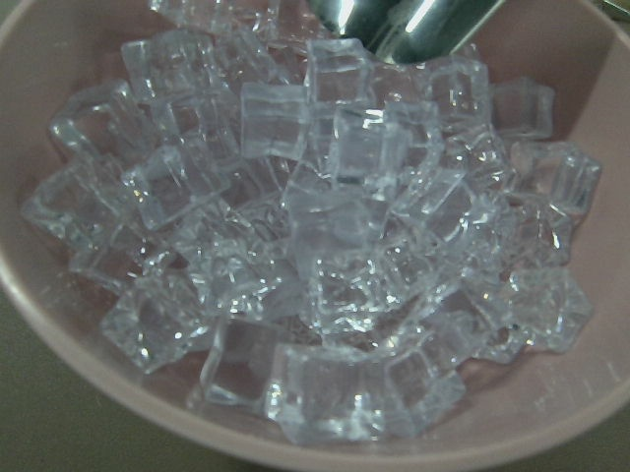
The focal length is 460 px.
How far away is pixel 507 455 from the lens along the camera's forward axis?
0.085m

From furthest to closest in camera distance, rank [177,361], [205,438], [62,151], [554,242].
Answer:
[554,242] > [62,151] > [177,361] > [205,438]

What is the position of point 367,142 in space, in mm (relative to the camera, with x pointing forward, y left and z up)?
(162, -18, 34)

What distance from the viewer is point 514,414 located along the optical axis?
0.105m

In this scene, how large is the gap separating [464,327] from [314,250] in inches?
2.06

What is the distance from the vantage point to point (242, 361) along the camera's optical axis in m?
0.121

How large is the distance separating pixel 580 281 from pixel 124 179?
15.3 cm

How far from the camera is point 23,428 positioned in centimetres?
16.5

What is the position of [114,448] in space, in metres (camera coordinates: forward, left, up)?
(0.166, 0.073, -0.076)

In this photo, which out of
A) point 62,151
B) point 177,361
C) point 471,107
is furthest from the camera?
point 471,107

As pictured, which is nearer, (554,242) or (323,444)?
(323,444)

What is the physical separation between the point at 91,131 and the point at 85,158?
0.012 metres

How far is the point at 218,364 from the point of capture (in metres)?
0.117

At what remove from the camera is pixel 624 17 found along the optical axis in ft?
1.084

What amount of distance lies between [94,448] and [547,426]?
151mm

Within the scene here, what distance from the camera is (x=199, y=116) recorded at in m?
0.167

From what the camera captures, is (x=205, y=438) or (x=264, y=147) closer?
(x=205, y=438)

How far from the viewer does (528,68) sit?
190 millimetres

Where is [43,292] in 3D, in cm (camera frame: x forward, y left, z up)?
(9.6, 5.7, -1.1)

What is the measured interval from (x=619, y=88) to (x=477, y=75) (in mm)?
50

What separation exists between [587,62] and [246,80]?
12.9cm

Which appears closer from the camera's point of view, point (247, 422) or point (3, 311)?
point (247, 422)

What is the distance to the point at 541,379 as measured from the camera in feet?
0.404
